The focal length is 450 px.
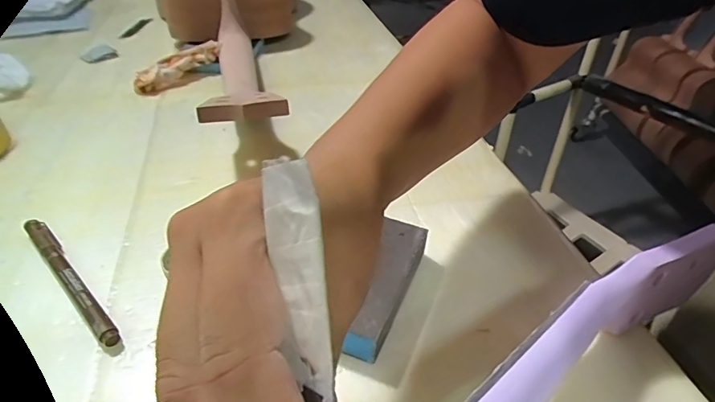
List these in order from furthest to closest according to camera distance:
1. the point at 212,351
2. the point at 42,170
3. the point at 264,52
the point at 264,52
the point at 42,170
the point at 212,351

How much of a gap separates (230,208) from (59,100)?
0.514 meters

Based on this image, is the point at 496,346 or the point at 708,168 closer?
the point at 496,346

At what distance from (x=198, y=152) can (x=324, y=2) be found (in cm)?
53.5

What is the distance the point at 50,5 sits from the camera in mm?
735

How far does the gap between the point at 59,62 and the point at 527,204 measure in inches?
24.29

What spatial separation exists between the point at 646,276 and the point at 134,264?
320 mm

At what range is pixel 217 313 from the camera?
10.7cm

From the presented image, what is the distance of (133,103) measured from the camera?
503mm

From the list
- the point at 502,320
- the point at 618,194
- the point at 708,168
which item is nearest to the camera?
the point at 502,320

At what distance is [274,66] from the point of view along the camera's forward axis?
58.6 cm

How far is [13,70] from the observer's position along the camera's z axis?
55.5cm

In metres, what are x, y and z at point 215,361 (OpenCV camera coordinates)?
(-0.032, 0.037, 0.103)

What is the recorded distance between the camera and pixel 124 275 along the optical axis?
0.306 metres

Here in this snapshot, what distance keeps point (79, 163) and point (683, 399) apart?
18.96 inches

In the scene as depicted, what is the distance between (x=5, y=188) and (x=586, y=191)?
1.651m

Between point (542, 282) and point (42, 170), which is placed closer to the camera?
point (542, 282)

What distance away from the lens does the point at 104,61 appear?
0.600m

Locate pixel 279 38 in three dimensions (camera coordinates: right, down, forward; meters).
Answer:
(-0.112, -0.236, 0.657)

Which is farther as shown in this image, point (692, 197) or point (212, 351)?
point (692, 197)

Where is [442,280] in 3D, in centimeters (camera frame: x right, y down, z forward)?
(5.8, 5.5, 31.2)

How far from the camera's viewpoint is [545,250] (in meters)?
0.341

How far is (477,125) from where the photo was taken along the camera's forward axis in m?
0.270
